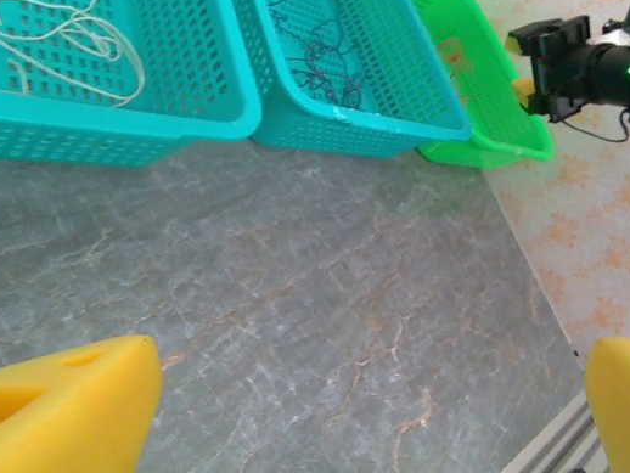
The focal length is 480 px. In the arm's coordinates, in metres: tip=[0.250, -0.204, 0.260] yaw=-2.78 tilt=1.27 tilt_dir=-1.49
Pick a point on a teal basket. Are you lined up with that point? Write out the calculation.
Teal basket: at (168, 1)
Spot straight below the gripper: below the image
Gap right in the image ~ -0.058 m
Gap up in the image ~ 0.334 m
Image right, in the arm's axes = (cos(yaw), sin(yaw)) = (cos(-2.78), sin(-2.78)) = (-0.935, -0.354)
Image up, in the arm's axes = (-sin(yaw), cos(yaw)) = (0.354, -0.935)
Move = gap right * image right + gap up * image up = -0.058 * (-0.935, -0.354) + 0.334 * (0.354, -0.935) = (0.172, -0.292) m
New position = tip + move = (0.250, -0.204) + (0.172, -0.292) = (0.422, -0.496) m
Distance to move = sqrt(0.172**2 + (-0.292)**2) = 0.339 m
Lined up (within 0.02 m)? 0.339 >= 0.02, so no
